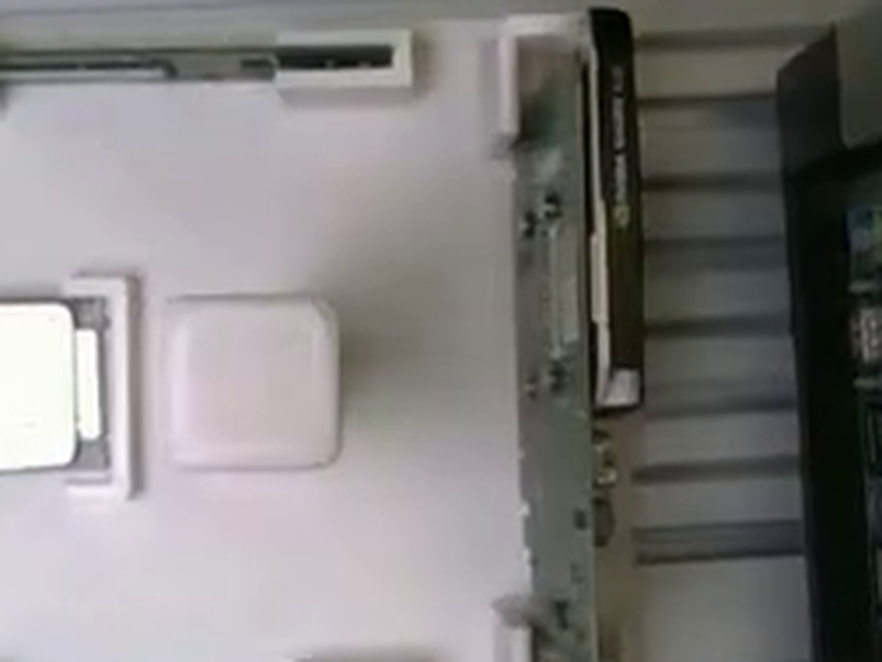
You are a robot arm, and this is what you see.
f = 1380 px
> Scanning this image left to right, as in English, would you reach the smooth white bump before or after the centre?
before
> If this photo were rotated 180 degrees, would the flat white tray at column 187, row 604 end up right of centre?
yes
